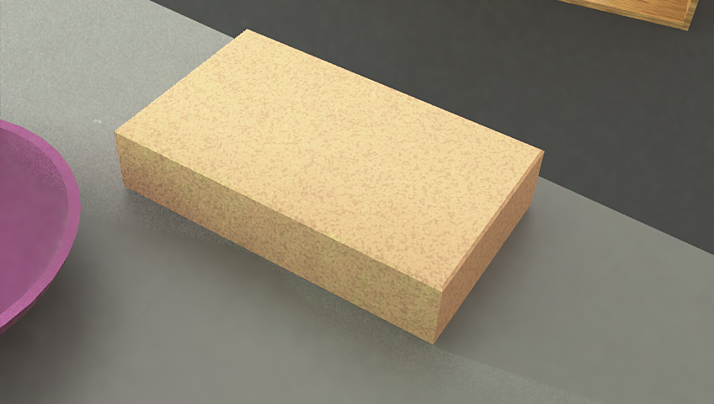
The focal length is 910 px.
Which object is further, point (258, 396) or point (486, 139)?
point (486, 139)

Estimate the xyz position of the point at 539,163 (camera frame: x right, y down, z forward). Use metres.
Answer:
(0.052, -0.011, 0.261)

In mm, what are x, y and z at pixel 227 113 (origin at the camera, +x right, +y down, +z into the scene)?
(-38, -26, 264)

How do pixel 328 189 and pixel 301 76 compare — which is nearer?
pixel 328 189

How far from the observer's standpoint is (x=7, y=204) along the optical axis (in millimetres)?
255

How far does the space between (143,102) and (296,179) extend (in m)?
0.083

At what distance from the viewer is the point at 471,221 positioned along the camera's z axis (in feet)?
0.779

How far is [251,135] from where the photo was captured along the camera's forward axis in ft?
0.846

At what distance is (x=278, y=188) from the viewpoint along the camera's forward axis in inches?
9.55

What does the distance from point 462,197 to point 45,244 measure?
0.111 metres

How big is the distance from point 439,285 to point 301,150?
60mm

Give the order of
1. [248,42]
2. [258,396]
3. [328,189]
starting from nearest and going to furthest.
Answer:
[258,396], [328,189], [248,42]

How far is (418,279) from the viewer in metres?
0.223

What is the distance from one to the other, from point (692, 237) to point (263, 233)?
4.832 ft

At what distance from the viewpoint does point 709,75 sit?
193.4cm

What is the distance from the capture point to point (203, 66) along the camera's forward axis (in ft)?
0.918

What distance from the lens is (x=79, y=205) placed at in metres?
0.235

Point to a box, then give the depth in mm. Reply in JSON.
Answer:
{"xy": [333, 178], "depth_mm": 247}
